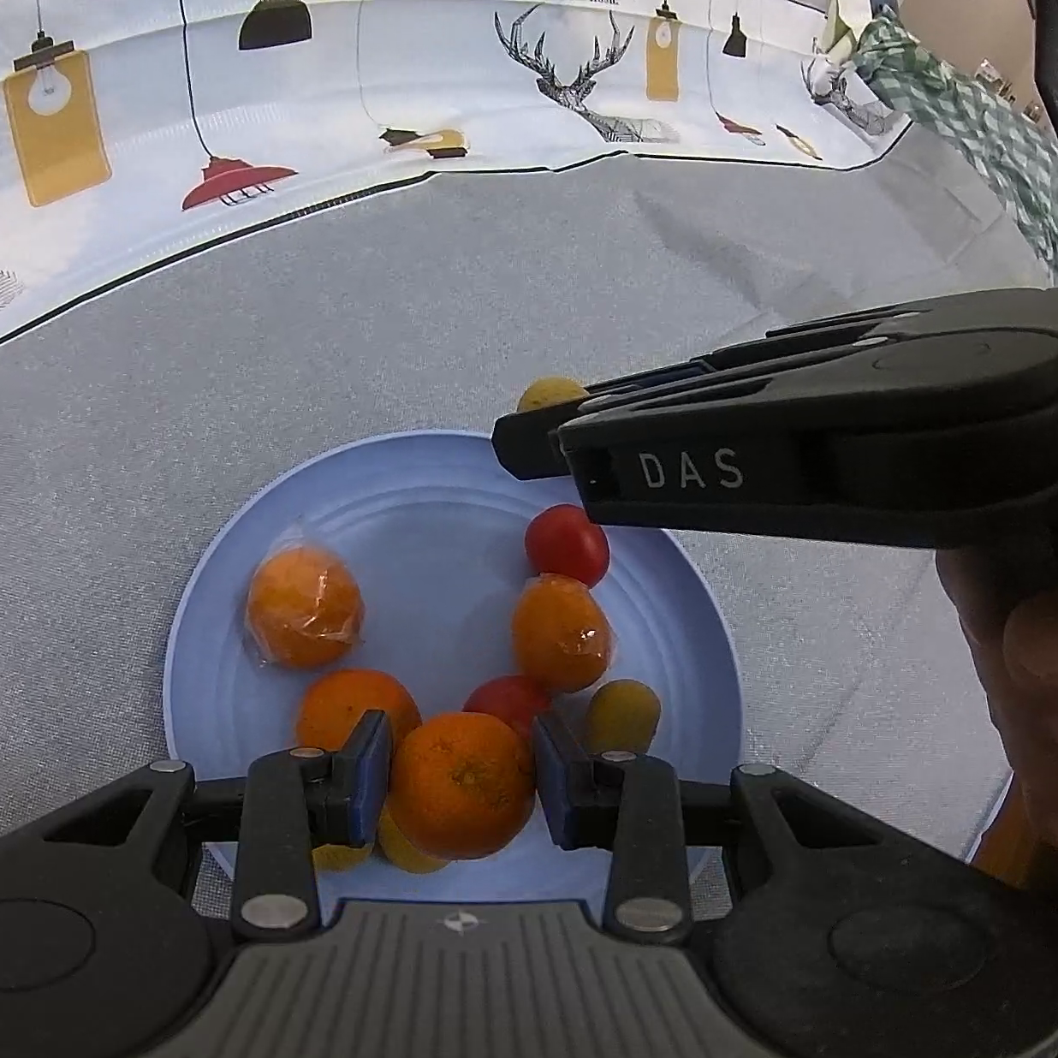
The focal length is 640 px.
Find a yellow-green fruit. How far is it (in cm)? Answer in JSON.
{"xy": [622, 716], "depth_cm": 21.4}
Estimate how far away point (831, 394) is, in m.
0.066
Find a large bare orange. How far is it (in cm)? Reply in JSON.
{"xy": [464, 784], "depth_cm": 13.0}
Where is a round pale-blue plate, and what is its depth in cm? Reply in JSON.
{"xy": [201, 617], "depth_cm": 19.7}
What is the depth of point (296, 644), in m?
0.193
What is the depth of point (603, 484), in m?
0.110
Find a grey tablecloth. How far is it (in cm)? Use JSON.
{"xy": [56, 531], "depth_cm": 22.1}
